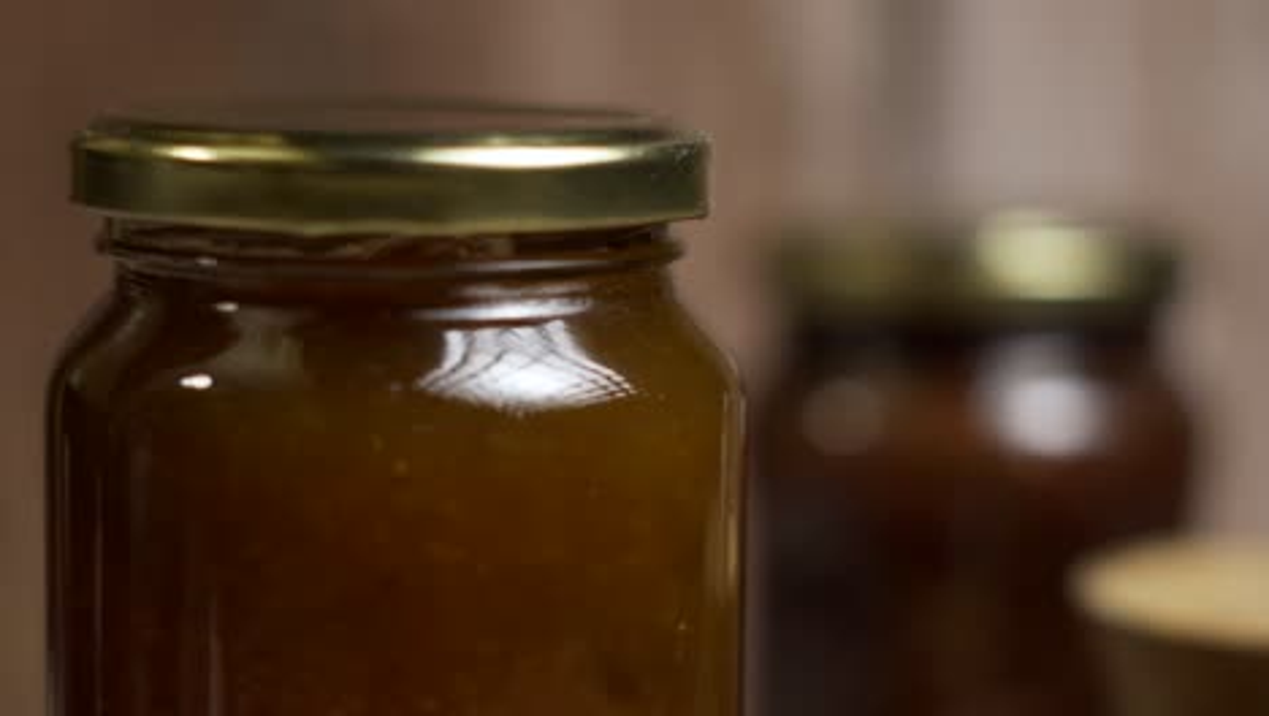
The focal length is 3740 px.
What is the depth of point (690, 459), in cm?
40.4
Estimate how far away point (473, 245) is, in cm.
39.3
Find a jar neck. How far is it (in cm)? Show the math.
Position in the image: (389, 261)
Endpoints: (101, 245), (671, 261)
Apparent size = sqrt((671 - 101)**2 + (261 - 245)**2) = 570 px
Physical size ~ 6.0 cm
Distance = focal length * physical size / apparent size = 3740 * 6.0 / 570 = 39.4 cm
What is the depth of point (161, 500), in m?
0.389
